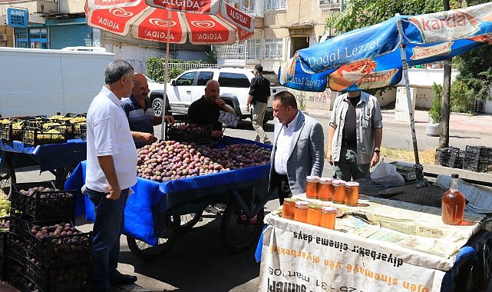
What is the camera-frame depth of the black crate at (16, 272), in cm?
429.3
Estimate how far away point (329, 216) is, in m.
3.54
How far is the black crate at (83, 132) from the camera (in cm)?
735.9
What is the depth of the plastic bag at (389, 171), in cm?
513.7
